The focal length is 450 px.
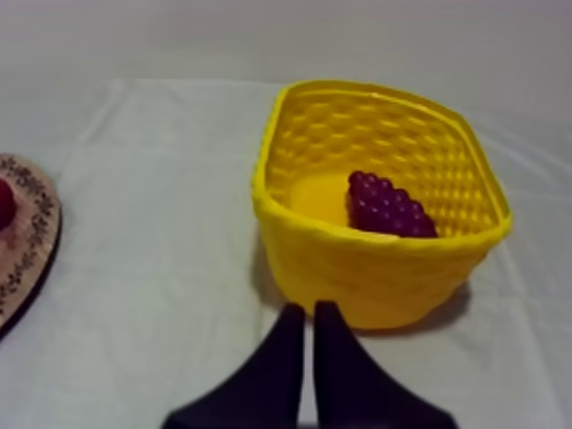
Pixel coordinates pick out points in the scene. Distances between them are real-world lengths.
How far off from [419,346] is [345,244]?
4.82 inches

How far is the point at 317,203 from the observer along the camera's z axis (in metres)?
0.429

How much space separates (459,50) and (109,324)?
0.598 meters

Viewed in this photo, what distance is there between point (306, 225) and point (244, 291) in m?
0.119

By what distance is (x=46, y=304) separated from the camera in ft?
1.069

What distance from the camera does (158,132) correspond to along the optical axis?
21.05 inches

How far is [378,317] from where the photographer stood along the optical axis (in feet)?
1.008

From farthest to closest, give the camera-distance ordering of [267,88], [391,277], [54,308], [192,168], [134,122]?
[267,88] → [134,122] → [192,168] → [54,308] → [391,277]

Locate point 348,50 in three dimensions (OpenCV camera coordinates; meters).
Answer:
(0.091, -0.245, 0.627)

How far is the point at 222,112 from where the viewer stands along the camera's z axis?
0.581 m

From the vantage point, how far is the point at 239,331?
0.319m

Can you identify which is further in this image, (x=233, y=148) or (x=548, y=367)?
(x=233, y=148)

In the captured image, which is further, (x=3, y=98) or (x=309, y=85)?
(x=3, y=98)

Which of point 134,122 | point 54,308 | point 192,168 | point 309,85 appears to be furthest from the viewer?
point 134,122

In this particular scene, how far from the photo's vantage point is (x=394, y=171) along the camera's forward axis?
0.443 m

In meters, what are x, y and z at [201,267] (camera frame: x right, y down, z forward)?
(-0.071, 0.044, 0.367)

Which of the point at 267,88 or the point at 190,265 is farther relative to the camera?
the point at 267,88

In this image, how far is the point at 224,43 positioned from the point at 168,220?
34.3 centimetres

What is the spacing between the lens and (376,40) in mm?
614

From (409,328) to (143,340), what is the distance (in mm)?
203

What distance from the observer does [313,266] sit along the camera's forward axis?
0.914 ft

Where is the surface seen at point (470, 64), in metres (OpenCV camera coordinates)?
(0.283, -0.236, 0.619)

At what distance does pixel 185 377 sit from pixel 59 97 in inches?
19.99
